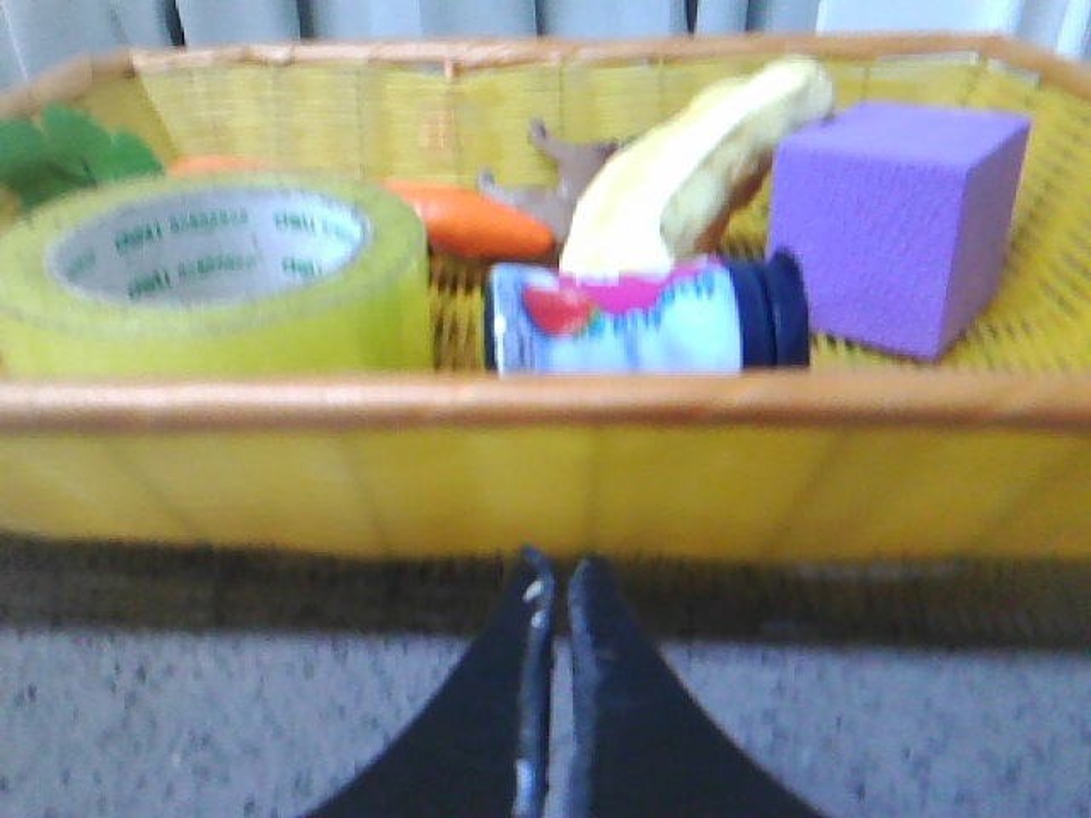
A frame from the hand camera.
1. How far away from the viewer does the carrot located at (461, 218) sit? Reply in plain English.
Close to 30.4 cm.
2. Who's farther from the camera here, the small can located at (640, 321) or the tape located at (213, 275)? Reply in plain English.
the tape
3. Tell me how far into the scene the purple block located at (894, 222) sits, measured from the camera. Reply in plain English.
Somewhere near 25.1 cm.
